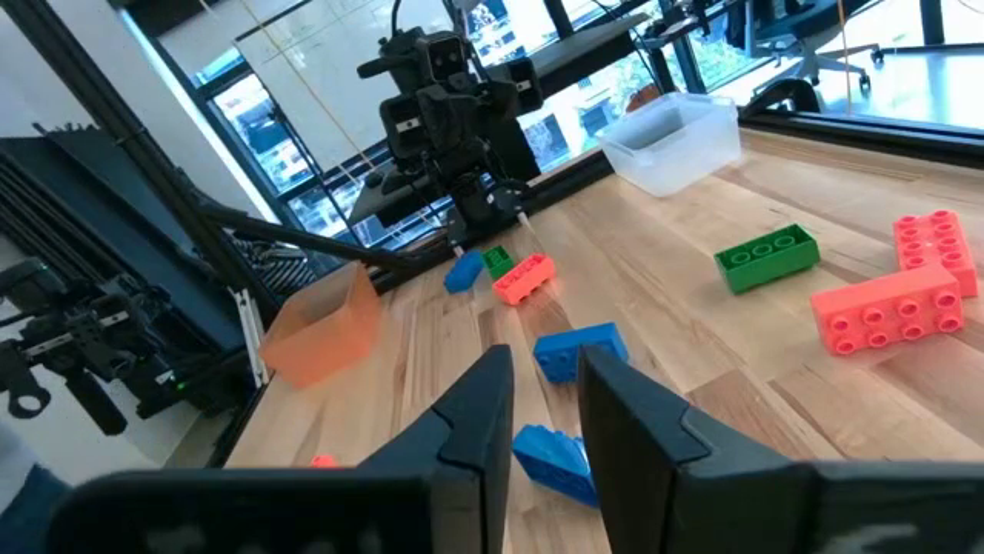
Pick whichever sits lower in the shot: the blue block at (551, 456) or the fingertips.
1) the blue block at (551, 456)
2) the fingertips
1
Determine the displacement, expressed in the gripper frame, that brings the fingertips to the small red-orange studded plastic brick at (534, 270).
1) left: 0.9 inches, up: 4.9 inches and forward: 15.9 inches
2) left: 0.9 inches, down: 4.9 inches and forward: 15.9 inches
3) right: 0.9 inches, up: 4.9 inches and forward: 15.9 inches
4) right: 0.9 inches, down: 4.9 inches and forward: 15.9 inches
4
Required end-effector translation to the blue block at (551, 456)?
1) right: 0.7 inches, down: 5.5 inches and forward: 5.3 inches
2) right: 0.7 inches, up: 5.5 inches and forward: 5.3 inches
1
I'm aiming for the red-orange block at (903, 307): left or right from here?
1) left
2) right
2
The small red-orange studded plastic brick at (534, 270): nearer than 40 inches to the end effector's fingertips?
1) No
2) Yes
2
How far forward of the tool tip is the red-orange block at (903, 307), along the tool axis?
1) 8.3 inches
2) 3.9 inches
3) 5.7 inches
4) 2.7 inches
3
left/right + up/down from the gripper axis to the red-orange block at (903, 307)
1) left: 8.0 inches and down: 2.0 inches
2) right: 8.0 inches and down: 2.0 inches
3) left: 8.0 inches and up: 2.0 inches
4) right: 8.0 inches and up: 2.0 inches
2
